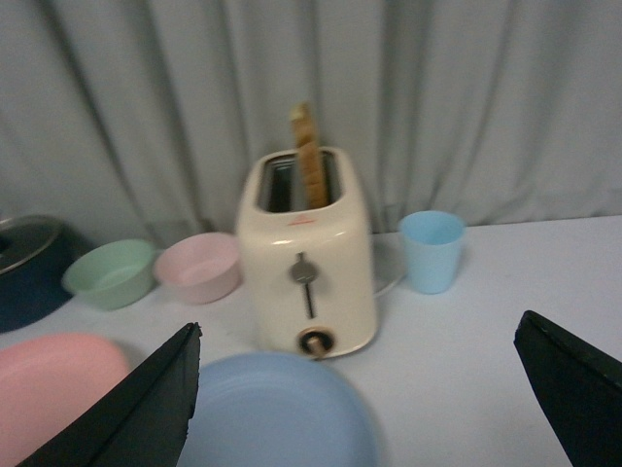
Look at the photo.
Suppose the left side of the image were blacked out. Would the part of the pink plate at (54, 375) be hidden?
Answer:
yes
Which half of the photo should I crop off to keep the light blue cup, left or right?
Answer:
left
